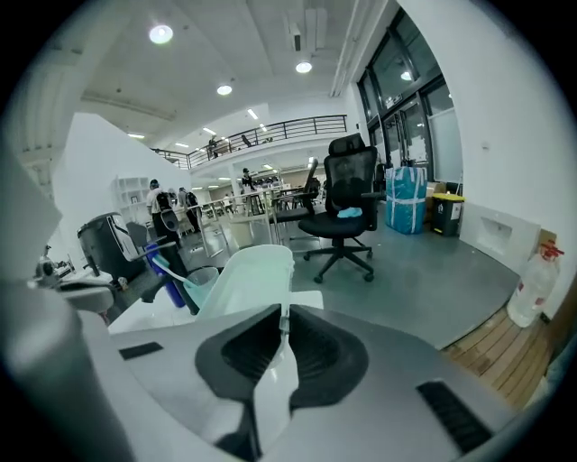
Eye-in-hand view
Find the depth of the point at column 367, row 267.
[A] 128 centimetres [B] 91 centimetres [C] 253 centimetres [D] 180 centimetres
[B]
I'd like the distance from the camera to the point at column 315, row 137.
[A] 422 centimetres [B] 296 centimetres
[A]
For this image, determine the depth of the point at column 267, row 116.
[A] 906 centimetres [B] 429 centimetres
[B]
